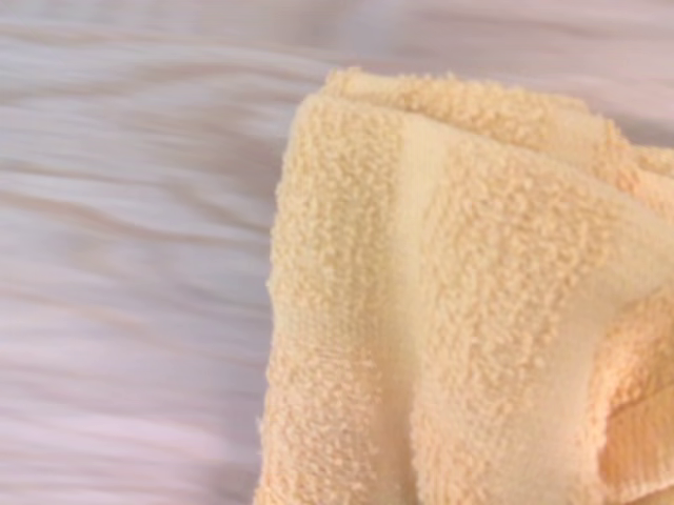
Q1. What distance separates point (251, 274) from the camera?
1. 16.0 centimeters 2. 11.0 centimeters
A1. 1.

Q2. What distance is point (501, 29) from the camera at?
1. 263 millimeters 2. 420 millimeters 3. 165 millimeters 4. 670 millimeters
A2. 3.

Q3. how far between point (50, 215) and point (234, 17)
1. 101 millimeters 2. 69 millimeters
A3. 2.

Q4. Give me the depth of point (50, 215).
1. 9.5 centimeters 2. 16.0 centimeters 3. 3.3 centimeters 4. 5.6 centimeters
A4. 2.

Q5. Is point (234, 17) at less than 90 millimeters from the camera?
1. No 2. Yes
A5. 1.

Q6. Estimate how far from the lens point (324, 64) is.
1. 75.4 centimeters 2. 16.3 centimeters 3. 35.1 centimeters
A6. 2.

